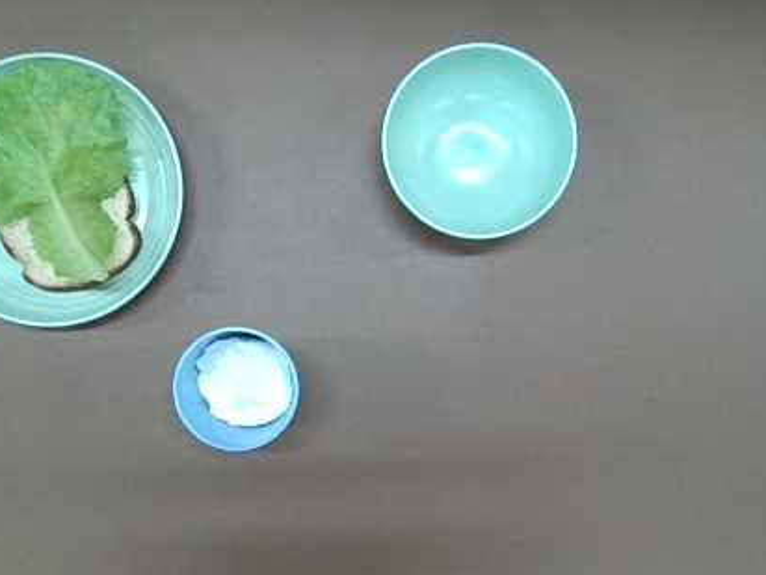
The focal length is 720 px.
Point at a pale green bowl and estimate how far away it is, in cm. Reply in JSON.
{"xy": [482, 129], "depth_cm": 53.4}
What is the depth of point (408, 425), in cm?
55.8
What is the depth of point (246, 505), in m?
0.56
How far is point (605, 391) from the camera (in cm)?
55.7
